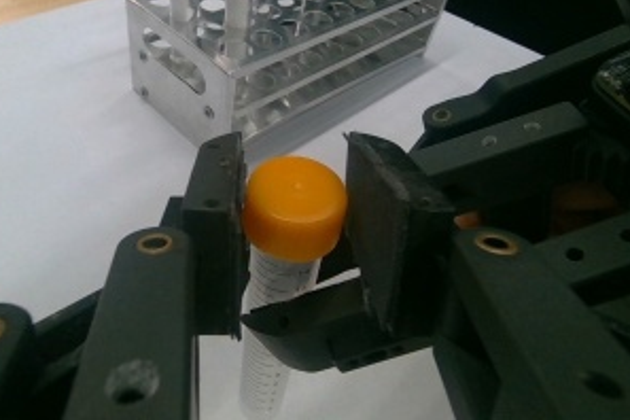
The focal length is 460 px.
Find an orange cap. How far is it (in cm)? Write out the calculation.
Pixel: (295, 198)
Opposite edges: (282, 259), (305, 160)
Span in the image = sqrt((305 - 282)^2 + (259 - 160)^2) = 102 px
Physical span: about 2.3 cm
Distance = focal length * physical span / span in the image = 460 * 2.3 / 102 = 10.4 cm
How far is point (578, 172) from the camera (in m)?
0.12
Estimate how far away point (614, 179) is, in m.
0.11
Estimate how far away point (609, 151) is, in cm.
10.4
